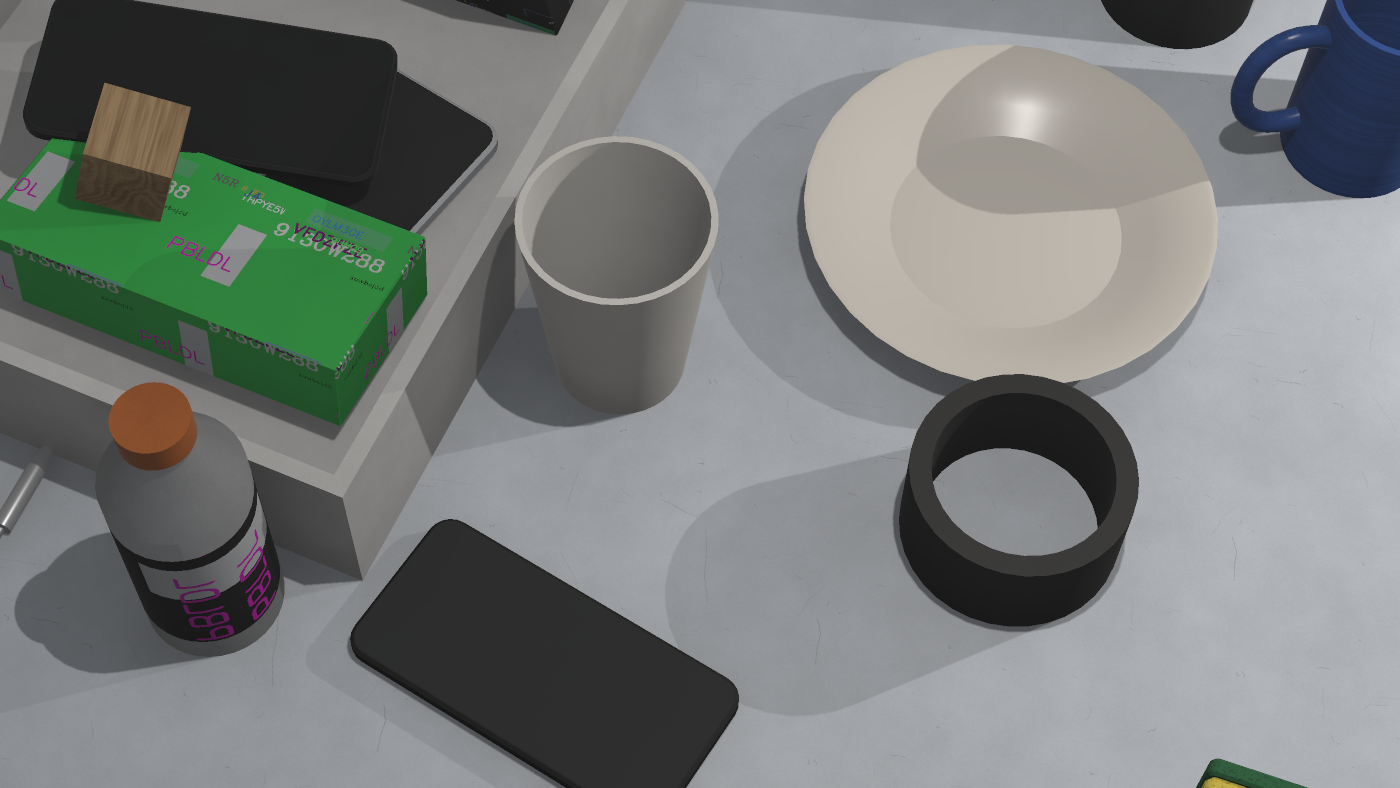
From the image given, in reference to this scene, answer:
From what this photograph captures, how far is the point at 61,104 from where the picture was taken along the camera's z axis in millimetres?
1060

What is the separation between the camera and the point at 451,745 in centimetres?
96.7

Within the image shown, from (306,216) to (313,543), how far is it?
0.485 feet

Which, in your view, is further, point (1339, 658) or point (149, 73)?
point (149, 73)

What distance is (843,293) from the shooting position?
1054 mm

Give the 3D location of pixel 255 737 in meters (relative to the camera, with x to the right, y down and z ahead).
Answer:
(-0.180, 0.139, 0.967)

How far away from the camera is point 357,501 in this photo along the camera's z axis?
95.8cm

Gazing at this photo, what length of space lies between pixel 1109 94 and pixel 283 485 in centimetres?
43.0

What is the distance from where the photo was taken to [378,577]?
1.00 metres

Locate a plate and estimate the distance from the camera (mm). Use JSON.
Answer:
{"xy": [1011, 214], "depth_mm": 1098}

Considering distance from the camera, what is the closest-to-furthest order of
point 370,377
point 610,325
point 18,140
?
point 610,325
point 370,377
point 18,140

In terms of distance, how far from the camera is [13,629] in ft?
3.25

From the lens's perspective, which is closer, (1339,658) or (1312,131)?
(1339,658)

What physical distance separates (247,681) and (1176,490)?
0.40 metres

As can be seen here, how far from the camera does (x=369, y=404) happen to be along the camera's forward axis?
3.422 feet

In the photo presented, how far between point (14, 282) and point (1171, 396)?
51.0cm

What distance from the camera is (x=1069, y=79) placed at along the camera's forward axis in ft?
3.67

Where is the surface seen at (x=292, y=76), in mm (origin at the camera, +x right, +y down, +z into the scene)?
(-184, -144, 1080)
